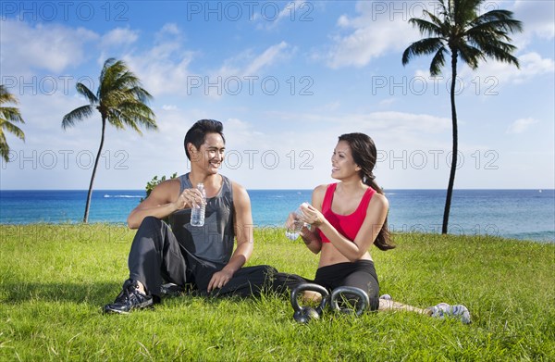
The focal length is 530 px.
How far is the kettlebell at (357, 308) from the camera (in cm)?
457.4
